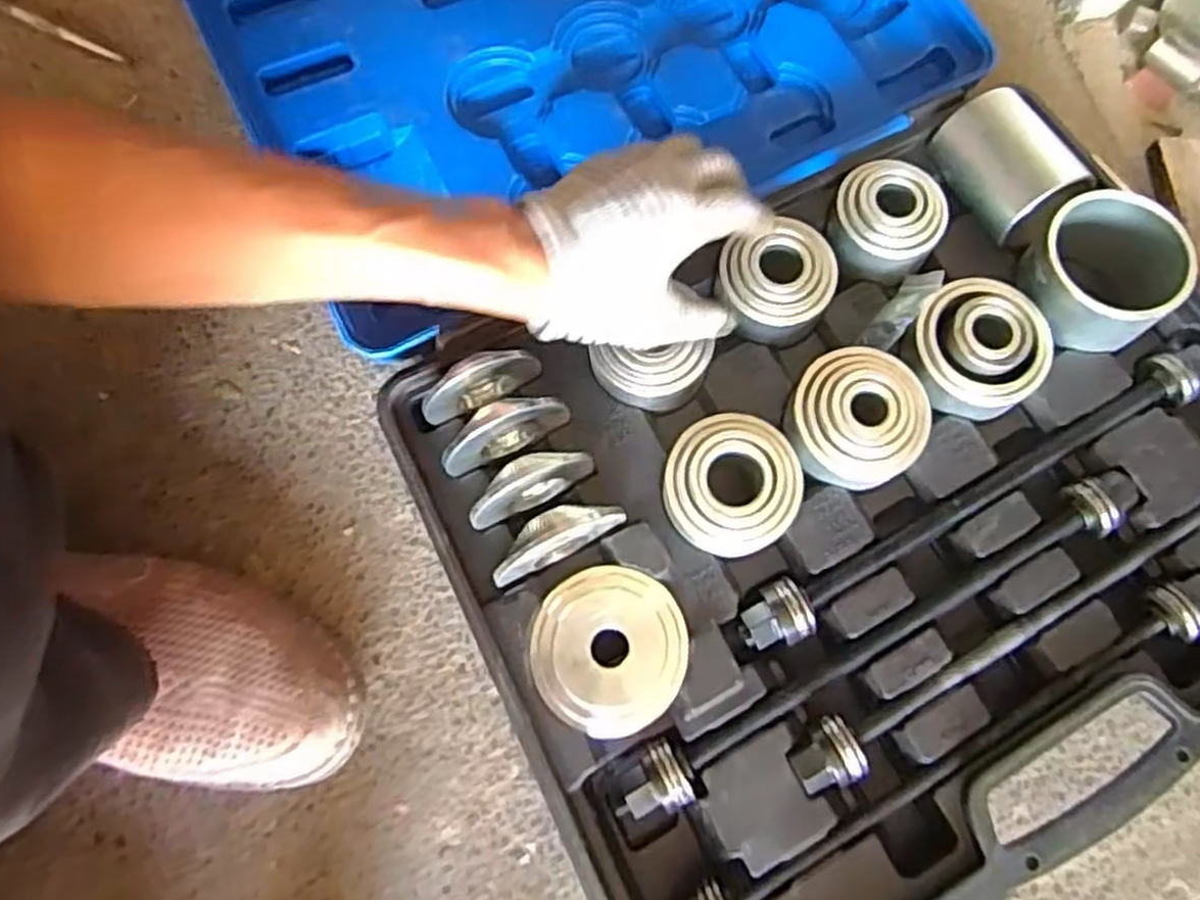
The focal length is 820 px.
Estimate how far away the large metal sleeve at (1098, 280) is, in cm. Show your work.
Edges: (1043, 315), (1177, 219)
Physical span ≈ 10.3 cm
Span in pixels = √((1177 − 1043)² + (315 − 219)²) = 165 px
Distance from the camera = focal length × physical span ÷ span in pixels = 820 × 10.3 ÷ 165 = 51.2 cm
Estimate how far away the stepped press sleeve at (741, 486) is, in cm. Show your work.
Edges: (732, 413), (732, 560)
Physical span ≈ 8.4 cm
Span in pixels = 560 − 413 = 147 px
Distance from the camera = focal length × physical span ÷ span in pixels = 820 × 8.4 ÷ 147 = 46.9 cm
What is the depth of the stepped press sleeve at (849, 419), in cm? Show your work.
Edges: (784, 422), (932, 422)
Physical span ≈ 8.8 cm
Span in pixels = 932 − 784 = 148 px
Distance from the camera = focal length × physical span ÷ span in pixels = 820 × 8.8 ÷ 148 = 48.8 cm
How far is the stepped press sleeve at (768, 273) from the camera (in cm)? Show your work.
Edges: (777, 217), (777, 345)
Physical span ≈ 8.1 cm
Span in pixels = 345 − 217 = 128 px
Distance from the camera = focal length × physical span ÷ span in pixels = 820 × 8.1 ÷ 128 = 51.9 cm
